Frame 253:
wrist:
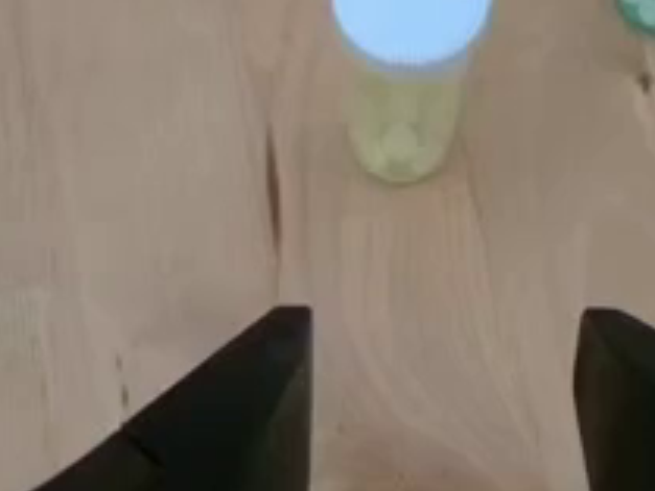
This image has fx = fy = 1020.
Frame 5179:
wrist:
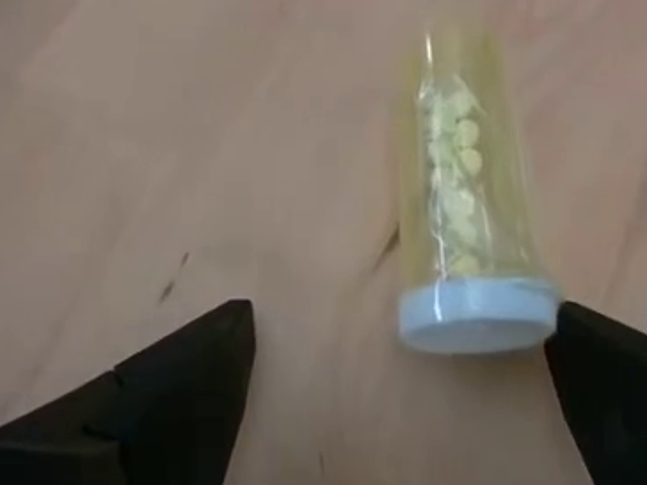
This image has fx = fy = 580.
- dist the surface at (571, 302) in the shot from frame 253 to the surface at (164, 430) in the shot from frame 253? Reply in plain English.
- The real-world distance between the surface at (571, 302) in the shot from frame 253 and the surface at (164, 430) in the shot from frame 253 is approximately 6.2 in.
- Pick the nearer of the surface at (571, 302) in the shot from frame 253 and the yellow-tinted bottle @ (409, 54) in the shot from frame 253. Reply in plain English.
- Of the surface at (571, 302) in the shot from frame 253 and the yellow-tinted bottle @ (409, 54) in the shot from frame 253, the one in front from the camera's view is the yellow-tinted bottle @ (409, 54) in the shot from frame 253.
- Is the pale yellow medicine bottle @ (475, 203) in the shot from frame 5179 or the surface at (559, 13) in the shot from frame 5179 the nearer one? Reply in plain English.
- Of the surface at (559, 13) in the shot from frame 5179 and the pale yellow medicine bottle @ (475, 203) in the shot from frame 5179, the one nearer the lens is the pale yellow medicine bottle @ (475, 203) in the shot from frame 5179.
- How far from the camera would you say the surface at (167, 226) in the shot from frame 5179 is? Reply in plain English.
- The photo places the surface at (167, 226) in the shot from frame 5179 at a depth of 4.7 in.
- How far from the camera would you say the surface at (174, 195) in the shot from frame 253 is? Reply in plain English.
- From where the picture was taken, the surface at (174, 195) in the shot from frame 253 is about 9.1 in away.
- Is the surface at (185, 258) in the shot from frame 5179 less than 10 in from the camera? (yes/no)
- Yes
